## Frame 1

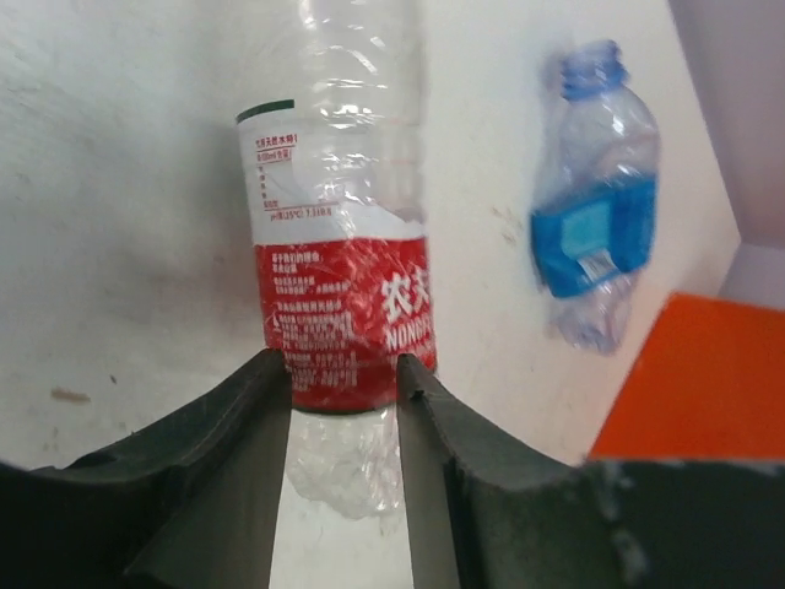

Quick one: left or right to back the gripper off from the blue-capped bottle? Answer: left
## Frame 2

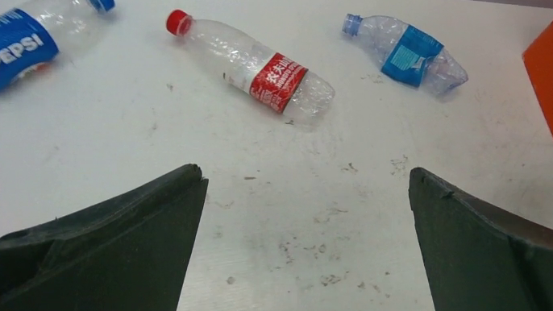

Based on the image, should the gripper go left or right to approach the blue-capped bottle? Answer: left
